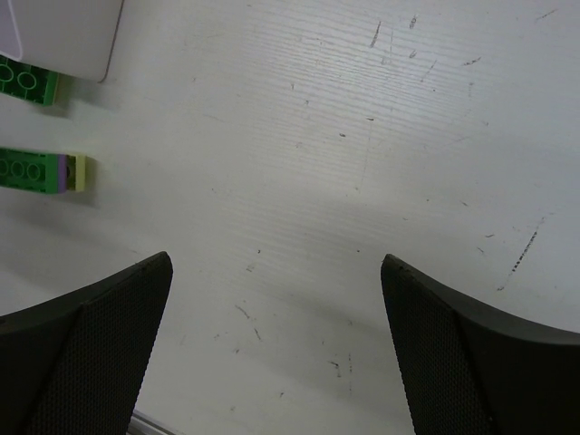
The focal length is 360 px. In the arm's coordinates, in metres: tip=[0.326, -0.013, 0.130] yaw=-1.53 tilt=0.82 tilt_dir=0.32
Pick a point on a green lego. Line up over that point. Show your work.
Green lego: pixel (24, 82)
Where the gripper would land: (328, 228)
Gap right in the image ≈ -0.249 m
Gap up in the image ≈ 0.116 m
Image right, in the arm's axes = (cos(yaw), sin(yaw)) = (cos(-1.53), sin(-1.53)) = (0.041, -0.999)
Image up, in the arm's axes = (-sin(yaw), cos(yaw)) = (0.999, 0.041)
Move = gap right × image right + gap up × image up = -0.249 × (0.041, -0.999) + 0.116 × (0.999, 0.041) = (0.106, 0.254) m
Goal = tip + move = (0.326, -0.013) + (0.106, 0.254) = (0.432, 0.241) m
Distance to move = √(0.106² + 0.254²) = 0.275 m
Lined up before the move (within 0.02 m)? 0.275 ≥ 0.02, so no
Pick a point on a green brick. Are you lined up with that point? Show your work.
Green brick: pixel (24, 169)
Where the gripper would land: (328, 228)
Gap right in the image ≈ -0.235 m
Gap up in the image ≈ 0.044 m
Image right, in the arm's axes = (cos(yaw), sin(yaw)) = (cos(-1.53), sin(-1.53)) = (0.041, -0.999)
Image up, in the arm's axes = (-sin(yaw), cos(yaw)) = (0.999, 0.041)
Move = gap right × image right + gap up × image up = -0.235 × (0.041, -0.999) + 0.044 × (0.999, 0.041) = (0.034, 0.237) m
Goal = tip + move = (0.326, -0.013) + (0.034, 0.237) = (0.360, 0.224) m
Distance to move = √(0.034² + 0.237²) = 0.239 m
Lined up (within 0.02 m)? 0.239 ≥ 0.02, so no
